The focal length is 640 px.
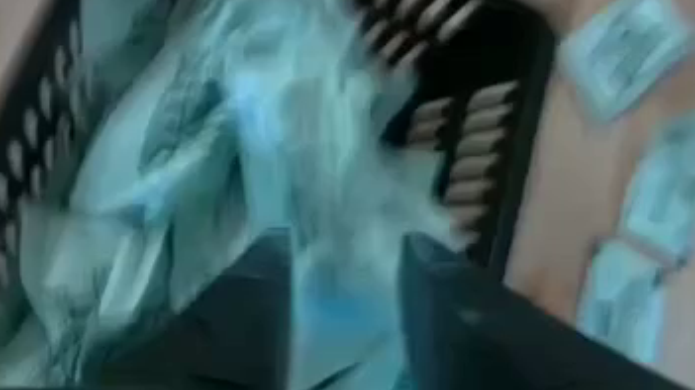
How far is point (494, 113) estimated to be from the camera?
0.576 feet

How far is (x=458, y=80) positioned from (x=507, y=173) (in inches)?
1.47

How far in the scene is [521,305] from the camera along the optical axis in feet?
0.267

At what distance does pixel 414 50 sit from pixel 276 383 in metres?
0.129

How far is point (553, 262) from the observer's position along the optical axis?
23.1cm

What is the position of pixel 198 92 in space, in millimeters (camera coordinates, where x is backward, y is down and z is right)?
(-126, -21, -30)

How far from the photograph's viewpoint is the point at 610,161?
9.80 inches

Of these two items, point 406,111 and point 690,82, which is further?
point 690,82

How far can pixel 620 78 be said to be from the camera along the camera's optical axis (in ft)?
0.844

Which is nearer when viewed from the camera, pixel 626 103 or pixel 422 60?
pixel 422 60

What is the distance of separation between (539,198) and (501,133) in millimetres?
69

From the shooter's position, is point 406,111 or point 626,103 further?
point 626,103

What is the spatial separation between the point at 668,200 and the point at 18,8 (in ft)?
0.781

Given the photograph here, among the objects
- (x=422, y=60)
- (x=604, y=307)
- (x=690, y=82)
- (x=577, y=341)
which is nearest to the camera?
(x=577, y=341)

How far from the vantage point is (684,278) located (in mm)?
255

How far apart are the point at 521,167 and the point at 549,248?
7.2 cm

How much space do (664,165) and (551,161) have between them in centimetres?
5.5

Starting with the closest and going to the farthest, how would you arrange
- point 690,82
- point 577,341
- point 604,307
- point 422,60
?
point 577,341 → point 422,60 → point 604,307 → point 690,82

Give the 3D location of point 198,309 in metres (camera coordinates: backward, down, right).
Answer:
(-0.076, 0.014, -0.018)

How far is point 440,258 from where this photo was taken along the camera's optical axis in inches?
3.85

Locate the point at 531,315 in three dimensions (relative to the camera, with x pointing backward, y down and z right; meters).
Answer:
(-0.078, 0.014, 0.021)

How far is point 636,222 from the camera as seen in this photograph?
24.9 centimetres

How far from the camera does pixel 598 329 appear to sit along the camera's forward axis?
0.235m
